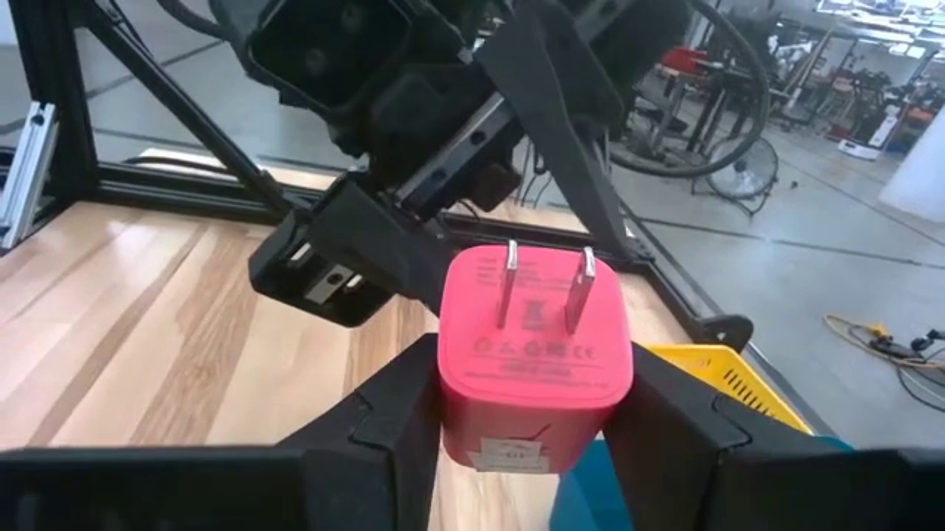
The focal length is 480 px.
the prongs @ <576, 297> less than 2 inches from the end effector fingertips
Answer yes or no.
Yes

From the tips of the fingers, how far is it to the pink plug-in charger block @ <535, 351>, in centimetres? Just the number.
2.4

